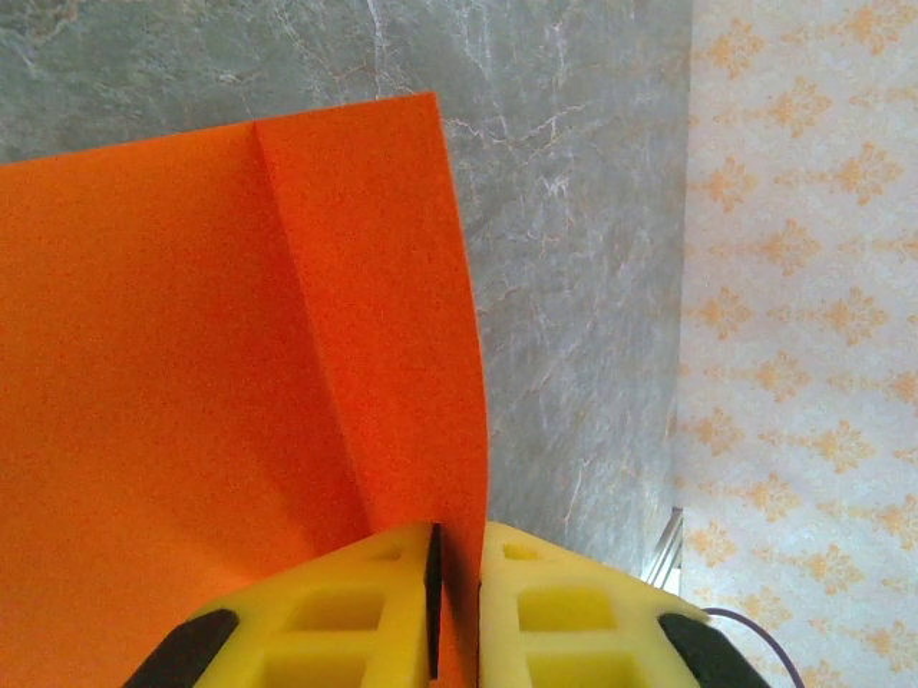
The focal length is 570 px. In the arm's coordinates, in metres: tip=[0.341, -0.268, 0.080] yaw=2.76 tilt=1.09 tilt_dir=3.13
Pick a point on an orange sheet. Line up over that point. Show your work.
Orange sheet: pixel (240, 361)
Going straight down, the gripper lands at: (237, 494)
Error right in the image ≈ 0.003 m
Error up in the image ≈ 0.028 m
Image right, in the arm's axes = (cos(yaw), sin(yaw)) = (cos(2.76), sin(2.76)) = (-0.928, 0.372)
Image up, in the arm's axes = (-sin(yaw), cos(yaw)) = (-0.372, -0.928)
Move = error right × image right + error up × image up = 0.003 × (-0.928, 0.372) + 0.028 × (-0.372, -0.928) = (-0.013, -0.025) m
Goal = tip + move = (0.341, -0.268) + (-0.013, -0.025) = (0.328, -0.293) m
Length of the move = √((-0.013)² + (-0.025)²) = 0.028 m
Lined up to begin with (within 0.02 m)? 0.028 ≥ 0.02, so no
